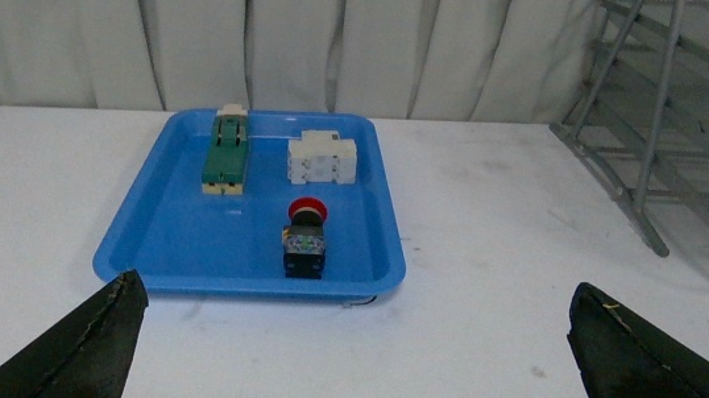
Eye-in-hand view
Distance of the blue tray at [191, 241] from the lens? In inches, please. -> 20.1 inches
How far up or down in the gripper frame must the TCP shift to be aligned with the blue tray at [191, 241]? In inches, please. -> 9.8 inches down
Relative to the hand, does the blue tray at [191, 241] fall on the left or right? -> left
